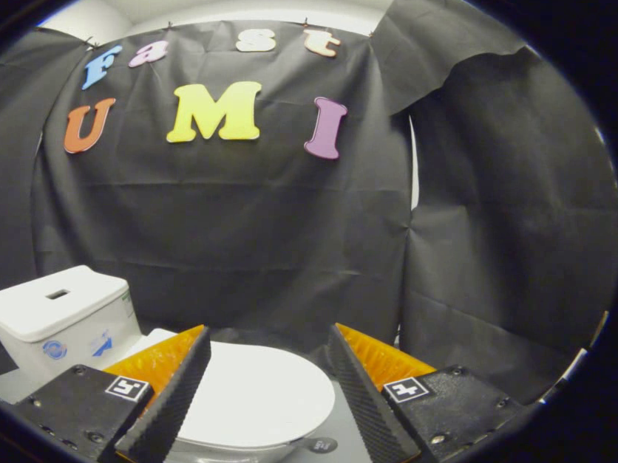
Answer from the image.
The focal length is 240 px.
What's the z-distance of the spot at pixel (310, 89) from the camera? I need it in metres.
Roughly 0.887 metres

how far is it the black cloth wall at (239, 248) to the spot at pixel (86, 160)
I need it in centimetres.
Roughly 95.4 centimetres

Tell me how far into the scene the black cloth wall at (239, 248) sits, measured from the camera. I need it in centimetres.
Roughly 99.8 centimetres

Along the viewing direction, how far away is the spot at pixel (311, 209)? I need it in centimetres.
Roughly 103.1 centimetres

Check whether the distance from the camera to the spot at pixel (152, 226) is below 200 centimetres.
Yes

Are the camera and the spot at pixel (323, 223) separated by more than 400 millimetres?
Yes

